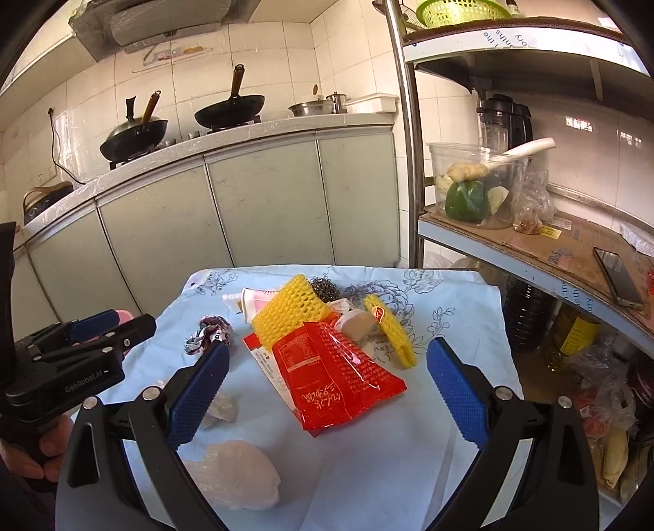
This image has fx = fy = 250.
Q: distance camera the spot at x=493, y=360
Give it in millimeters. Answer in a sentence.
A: In this image, the depth of the spot at x=493, y=360 is roughly 214 mm.
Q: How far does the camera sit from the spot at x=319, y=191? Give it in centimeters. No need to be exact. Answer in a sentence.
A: The estimated depth of the spot at x=319, y=191 from the camera is 91 cm.
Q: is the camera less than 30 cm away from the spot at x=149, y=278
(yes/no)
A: No.
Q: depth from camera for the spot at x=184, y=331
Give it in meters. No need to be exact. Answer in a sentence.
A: The range from the camera to the spot at x=184, y=331 is 0.34 m.
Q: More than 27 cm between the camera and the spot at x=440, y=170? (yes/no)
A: Yes.
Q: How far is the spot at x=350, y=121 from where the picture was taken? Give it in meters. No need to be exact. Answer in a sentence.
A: Seen from the camera, the spot at x=350, y=121 lies at a depth of 0.85 m.
